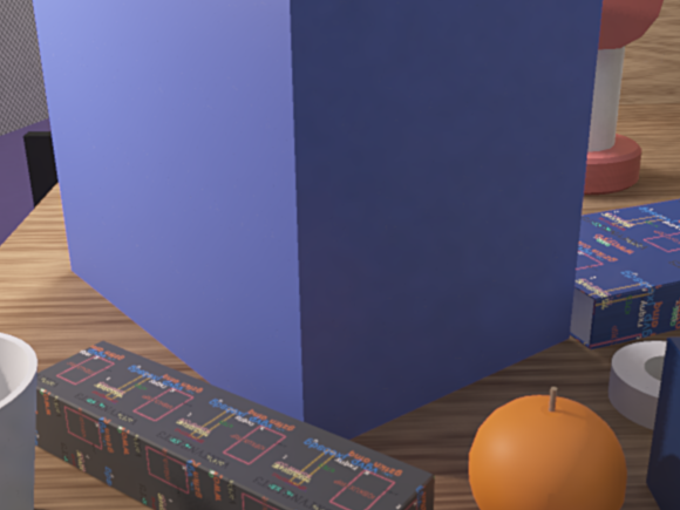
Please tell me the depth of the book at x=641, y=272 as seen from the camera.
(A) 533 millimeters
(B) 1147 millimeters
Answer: A
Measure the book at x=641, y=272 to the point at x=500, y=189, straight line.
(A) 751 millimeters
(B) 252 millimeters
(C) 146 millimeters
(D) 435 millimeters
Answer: C
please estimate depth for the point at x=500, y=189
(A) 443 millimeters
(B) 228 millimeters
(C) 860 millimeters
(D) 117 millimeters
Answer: A
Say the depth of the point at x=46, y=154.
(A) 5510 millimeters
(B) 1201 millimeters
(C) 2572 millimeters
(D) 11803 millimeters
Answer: C
